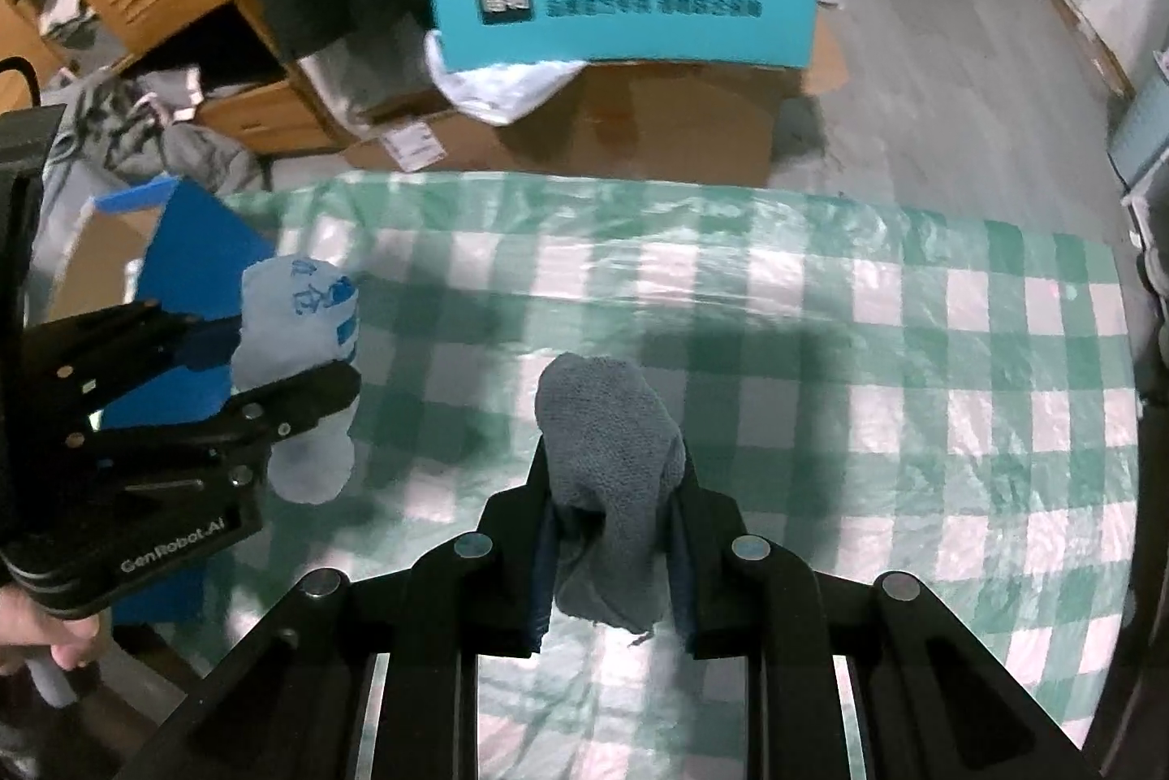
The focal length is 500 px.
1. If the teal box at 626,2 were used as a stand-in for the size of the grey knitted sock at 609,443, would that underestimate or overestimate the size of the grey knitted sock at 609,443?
Overestimate.
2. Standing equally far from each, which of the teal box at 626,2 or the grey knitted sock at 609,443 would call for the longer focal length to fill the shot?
The grey knitted sock.
